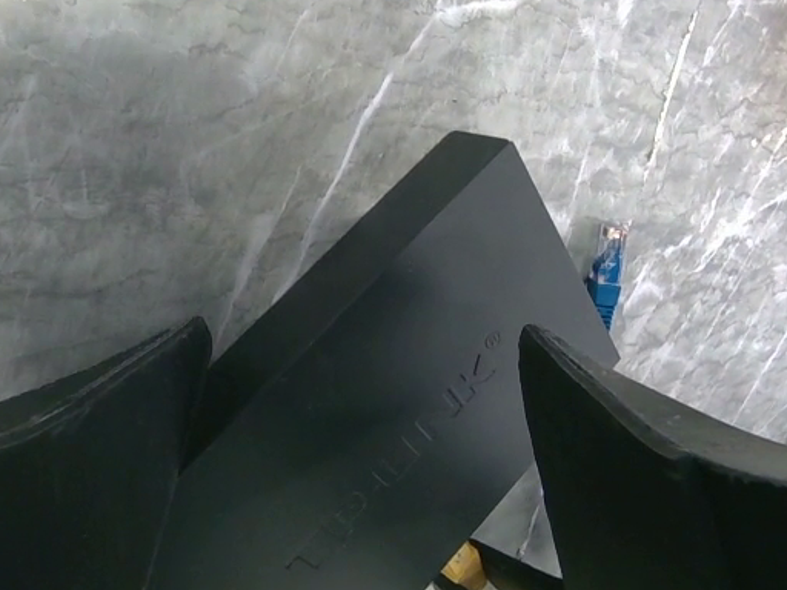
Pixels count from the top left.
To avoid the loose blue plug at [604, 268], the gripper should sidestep left.
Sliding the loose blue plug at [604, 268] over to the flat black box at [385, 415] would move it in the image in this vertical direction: down.
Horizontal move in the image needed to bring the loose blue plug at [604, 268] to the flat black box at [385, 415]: left.
